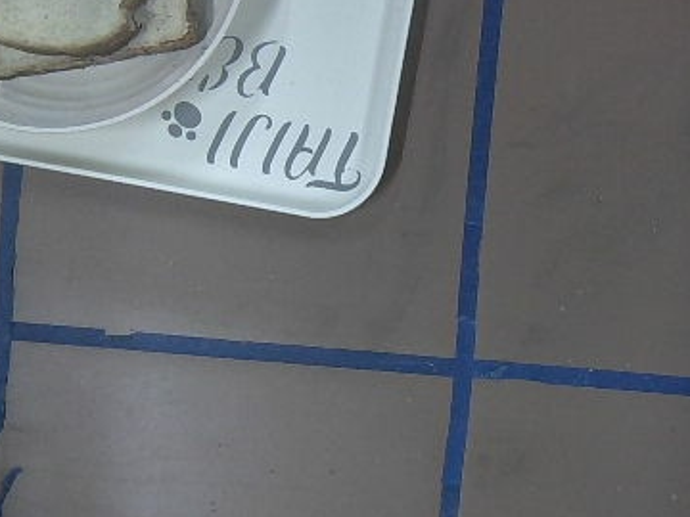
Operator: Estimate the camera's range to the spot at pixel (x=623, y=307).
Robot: 456 millimetres
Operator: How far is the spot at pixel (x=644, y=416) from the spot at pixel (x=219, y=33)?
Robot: 295 millimetres
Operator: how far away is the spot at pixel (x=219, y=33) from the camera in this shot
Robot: 456 millimetres
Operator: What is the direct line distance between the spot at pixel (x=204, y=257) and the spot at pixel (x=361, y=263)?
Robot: 83 millimetres
